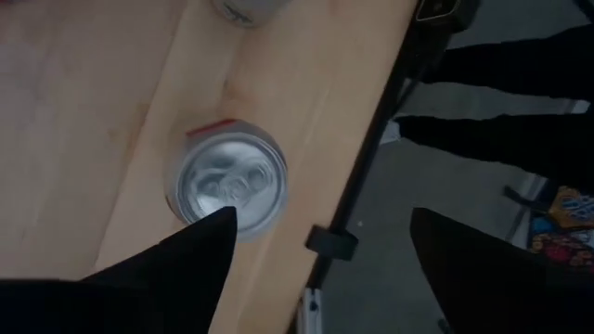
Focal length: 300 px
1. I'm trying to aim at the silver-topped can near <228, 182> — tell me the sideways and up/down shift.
1.7 in to the left and 0.0 in up in the end effector's frame.
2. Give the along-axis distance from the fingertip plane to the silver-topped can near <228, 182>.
Roughly 1.4 in ahead of the tips.
